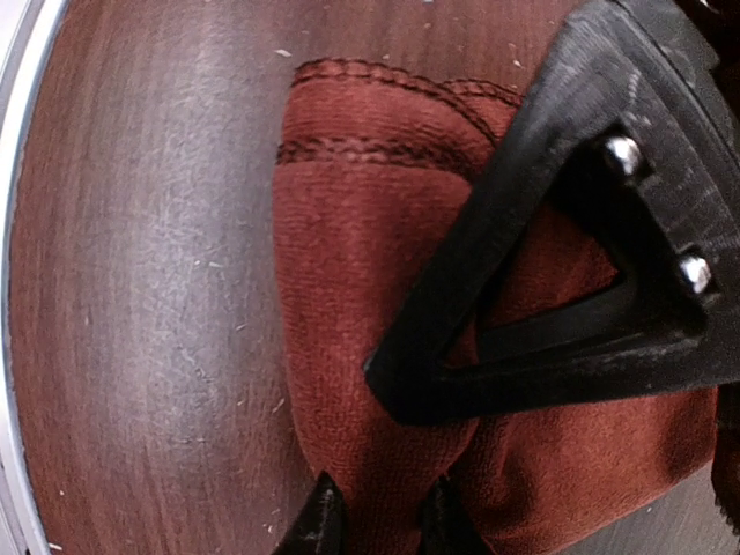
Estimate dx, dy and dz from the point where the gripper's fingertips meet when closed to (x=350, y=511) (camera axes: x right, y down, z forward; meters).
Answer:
(-0.007, -0.001, -0.015)

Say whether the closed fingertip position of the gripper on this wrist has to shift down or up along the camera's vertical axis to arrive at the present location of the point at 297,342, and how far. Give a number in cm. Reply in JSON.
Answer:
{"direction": "up", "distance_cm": 4.0}

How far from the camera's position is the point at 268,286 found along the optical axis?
104 millimetres

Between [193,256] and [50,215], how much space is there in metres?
0.052

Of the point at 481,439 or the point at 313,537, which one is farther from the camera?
the point at 481,439

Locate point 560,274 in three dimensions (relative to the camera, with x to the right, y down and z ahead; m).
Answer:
(0.050, 0.000, 0.098)

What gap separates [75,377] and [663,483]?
0.712 feet

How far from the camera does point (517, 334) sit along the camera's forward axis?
84 millimetres

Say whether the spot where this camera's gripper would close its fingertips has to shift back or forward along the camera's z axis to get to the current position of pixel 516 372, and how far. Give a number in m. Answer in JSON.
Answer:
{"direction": "back", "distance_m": 0.027}

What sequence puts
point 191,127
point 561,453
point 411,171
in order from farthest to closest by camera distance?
point 561,453 → point 191,127 → point 411,171

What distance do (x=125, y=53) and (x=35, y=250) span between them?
0.067 meters

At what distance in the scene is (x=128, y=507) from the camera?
0.098 meters

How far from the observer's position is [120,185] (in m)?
0.094

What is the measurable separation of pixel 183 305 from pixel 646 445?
17.1 cm

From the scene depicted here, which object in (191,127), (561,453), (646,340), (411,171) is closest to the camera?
(646,340)

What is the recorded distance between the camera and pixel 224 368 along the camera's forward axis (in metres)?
0.103

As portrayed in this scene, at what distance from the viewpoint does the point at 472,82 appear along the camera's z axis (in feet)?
0.344

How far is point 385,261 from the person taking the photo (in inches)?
3.06

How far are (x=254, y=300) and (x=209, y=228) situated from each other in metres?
0.023

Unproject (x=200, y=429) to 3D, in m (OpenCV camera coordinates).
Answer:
(-0.052, 0.045, 0.102)

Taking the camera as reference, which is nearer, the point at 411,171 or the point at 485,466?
the point at 411,171

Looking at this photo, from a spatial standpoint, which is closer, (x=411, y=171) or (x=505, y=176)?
(x=505, y=176)

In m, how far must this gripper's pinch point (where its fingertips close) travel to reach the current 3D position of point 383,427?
0.027

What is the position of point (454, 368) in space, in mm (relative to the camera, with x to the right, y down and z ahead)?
(15, 18, 74)

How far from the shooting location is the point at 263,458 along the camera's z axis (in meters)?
0.106

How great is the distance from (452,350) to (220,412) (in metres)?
0.070

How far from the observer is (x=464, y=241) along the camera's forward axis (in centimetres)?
6.2
